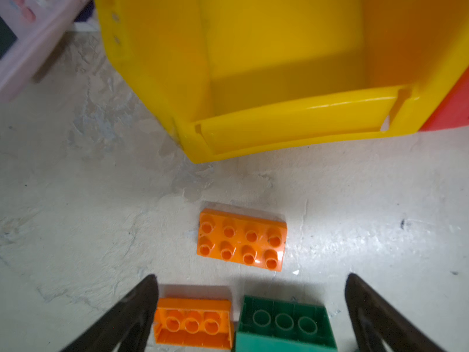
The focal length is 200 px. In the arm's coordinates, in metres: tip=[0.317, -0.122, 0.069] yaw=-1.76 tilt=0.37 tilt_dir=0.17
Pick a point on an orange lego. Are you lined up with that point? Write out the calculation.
Orange lego: pixel (239, 238)
Where the gripper would land: (258, 239)
Error right in the picture: about -0.014 m
Error up in the picture: about -0.002 m
Picture right, in the arm's axes = (cos(yaw), sin(yaw)) = (cos(-1.76), sin(-1.76)) = (-0.188, -0.982)
Picture up, in the arm's axes = (-sin(yaw), cos(yaw)) = (0.982, -0.188)
Move = error right * picture right + error up * picture up = -0.014 * (-0.188, -0.982) + (-0.002) * (0.982, -0.188) = (0.001, 0.014) m
New position = tip + move = (0.317, -0.122) + (0.001, 0.014) = (0.318, -0.108) m
Length of the move = sqrt(0.001^2 + 0.014^2) = 0.014 m
Lined up (within 0.02 m)? 0.014 < 0.02, so yes
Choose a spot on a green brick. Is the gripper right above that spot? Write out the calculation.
Green brick: pixel (278, 325)
Where the gripper would land: (258, 239)
Error right in the picture: about 0.014 m
Error up in the picture: about -0.052 m
Picture right, in the arm's axes = (cos(yaw), sin(yaw)) = (cos(-1.76), sin(-1.76)) = (-0.188, -0.982)
Picture up, in the arm's axes = (-sin(yaw), cos(yaw)) = (0.982, -0.188)
Move = error right * picture right + error up * picture up = 0.014 * (-0.188, -0.982) + (-0.052) * (0.982, -0.188) = (-0.054, -0.004) m
New position = tip + move = (0.317, -0.122) + (-0.054, -0.004) = (0.263, -0.126) m
Length of the move = sqrt((-0.054)^2 + (-0.004)^2) = 0.054 m
Lined up (within 0.02 m)? 0.054 >= 0.02, so no
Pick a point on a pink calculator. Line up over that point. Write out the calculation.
Pink calculator: pixel (24, 27)
Where the gripper would land: (258, 239)
Error right in the picture: about -0.143 m
Error up in the picture: about 0.130 m
Picture right, in the arm's axes = (cos(yaw), sin(yaw)) = (cos(-1.76), sin(-1.76)) = (-0.188, -0.982)
Picture up, in the arm's axes = (-sin(yaw), cos(yaw)) = (0.982, -0.188)
Move = error right * picture right + error up * picture up = -0.143 * (-0.188, -0.982) + 0.130 * (0.982, -0.188) = (0.155, 0.116) m
New position = tip + move = (0.317, -0.122) + (0.155, 0.116) = (0.472, -0.006) m
Length of the move = sqrt(0.155^2 + 0.116^2) = 0.194 m
Lined up to begin with (within 0.02 m)? 0.194 >= 0.02, so no
